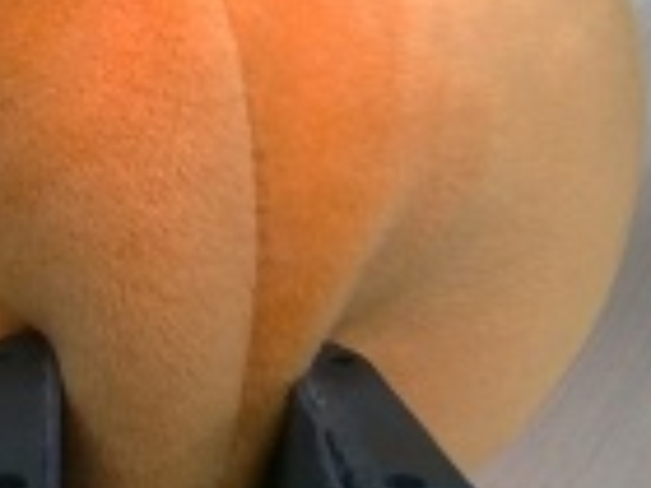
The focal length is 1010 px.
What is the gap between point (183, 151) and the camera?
0.09 metres

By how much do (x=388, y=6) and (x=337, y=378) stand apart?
1.61 inches

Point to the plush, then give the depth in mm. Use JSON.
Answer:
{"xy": [137, 137], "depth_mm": 84}

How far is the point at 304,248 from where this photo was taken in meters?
0.09

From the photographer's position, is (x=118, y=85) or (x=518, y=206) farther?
(x=518, y=206)

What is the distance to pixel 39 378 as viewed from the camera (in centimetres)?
8.7

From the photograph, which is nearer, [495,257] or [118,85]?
[118,85]

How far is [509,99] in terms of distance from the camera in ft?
0.37

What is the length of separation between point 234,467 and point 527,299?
0.04m

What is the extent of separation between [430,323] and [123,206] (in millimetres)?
41

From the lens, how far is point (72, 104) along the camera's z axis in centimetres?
8.6

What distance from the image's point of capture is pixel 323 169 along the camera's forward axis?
0.09 m

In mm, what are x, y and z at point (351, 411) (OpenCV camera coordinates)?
(2, 15, 90)

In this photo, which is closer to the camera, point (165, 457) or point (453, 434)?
point (165, 457)

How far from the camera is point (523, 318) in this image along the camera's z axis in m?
0.12

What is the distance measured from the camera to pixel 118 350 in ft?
0.28

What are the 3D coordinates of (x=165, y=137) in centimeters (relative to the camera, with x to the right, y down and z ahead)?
(-1.3, -0.9, 8.4)

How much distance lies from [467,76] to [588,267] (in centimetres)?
3.0
